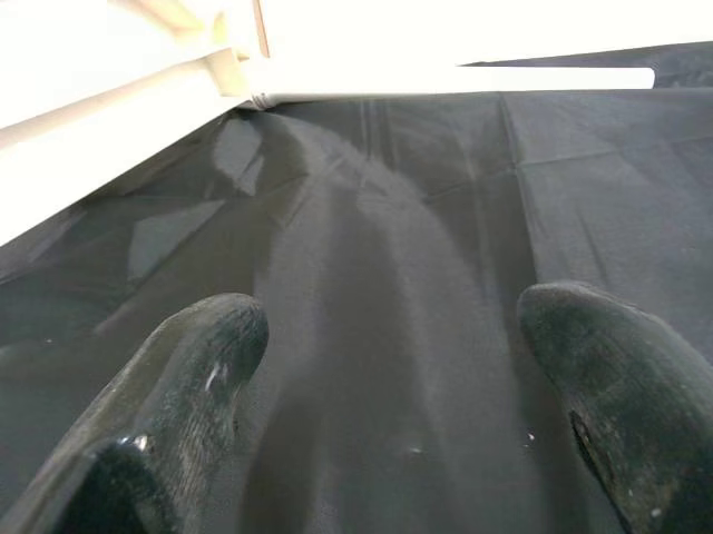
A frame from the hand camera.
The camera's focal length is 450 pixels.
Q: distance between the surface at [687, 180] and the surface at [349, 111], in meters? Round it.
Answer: 0.27 meters
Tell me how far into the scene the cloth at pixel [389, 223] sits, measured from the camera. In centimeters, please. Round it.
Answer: 22 centimeters
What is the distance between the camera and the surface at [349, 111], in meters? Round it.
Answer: 0.40 meters
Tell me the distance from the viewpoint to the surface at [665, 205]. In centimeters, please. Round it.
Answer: 19 centimeters
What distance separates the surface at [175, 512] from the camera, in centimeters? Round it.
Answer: 6 centimeters
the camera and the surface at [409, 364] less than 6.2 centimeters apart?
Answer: no
